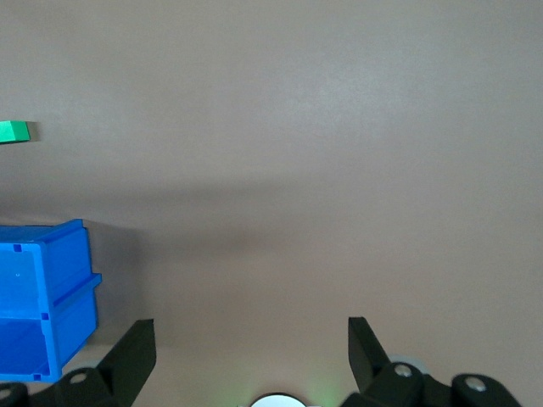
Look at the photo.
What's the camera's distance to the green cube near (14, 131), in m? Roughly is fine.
0.58 meters

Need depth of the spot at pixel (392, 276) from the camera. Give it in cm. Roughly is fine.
63 centimeters

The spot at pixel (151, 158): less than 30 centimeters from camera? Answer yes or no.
no

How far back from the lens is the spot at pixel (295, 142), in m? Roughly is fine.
0.59 meters

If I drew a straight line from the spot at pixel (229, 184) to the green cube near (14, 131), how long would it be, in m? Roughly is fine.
0.39 meters

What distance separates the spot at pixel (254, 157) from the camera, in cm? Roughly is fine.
60 centimeters

